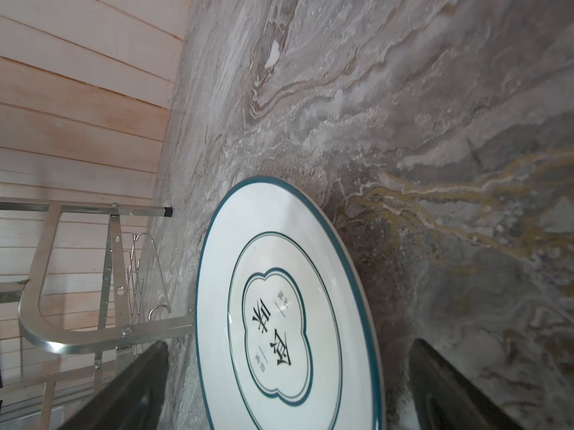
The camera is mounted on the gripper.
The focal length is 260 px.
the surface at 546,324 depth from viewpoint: 8.1 centimeters
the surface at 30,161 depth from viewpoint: 45.9 centimeters
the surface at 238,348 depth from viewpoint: 22.1 centimeters
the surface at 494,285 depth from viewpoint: 9.1 centimeters
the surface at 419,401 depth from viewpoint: 9.0 centimeters
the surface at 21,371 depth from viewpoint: 72.7 centimeters
